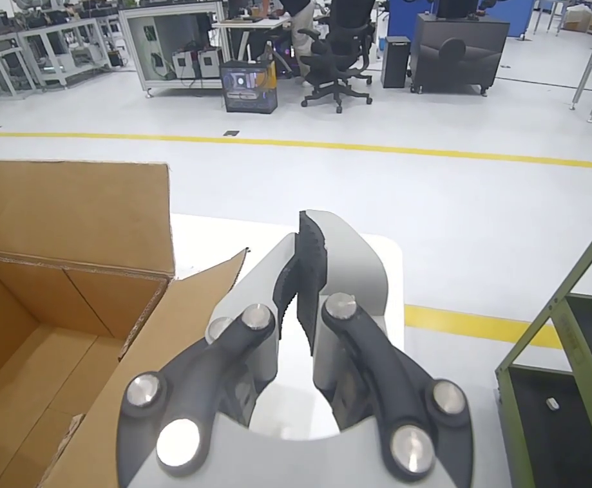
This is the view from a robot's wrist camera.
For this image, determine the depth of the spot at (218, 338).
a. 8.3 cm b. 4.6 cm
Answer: a
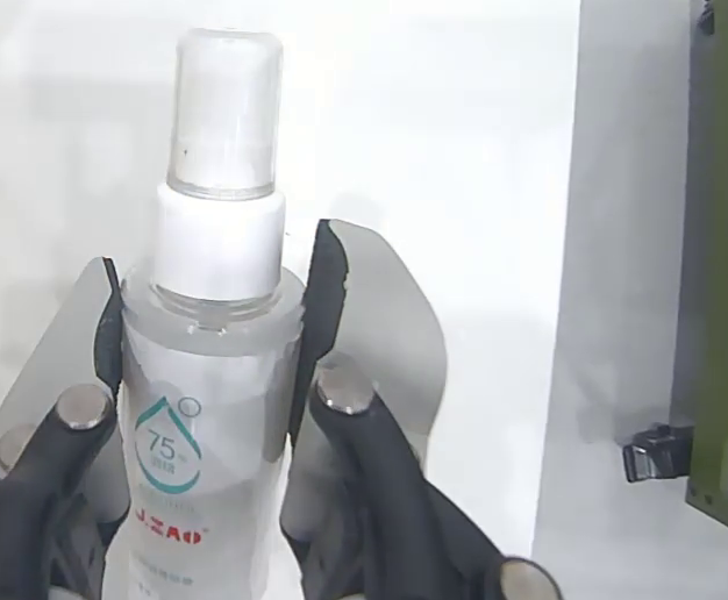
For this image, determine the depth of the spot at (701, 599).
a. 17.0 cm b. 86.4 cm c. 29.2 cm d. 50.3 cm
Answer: b
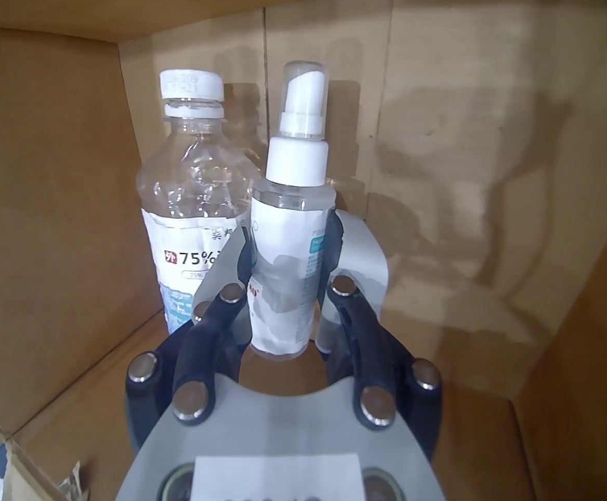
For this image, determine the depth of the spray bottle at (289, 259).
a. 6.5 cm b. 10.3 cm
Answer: b
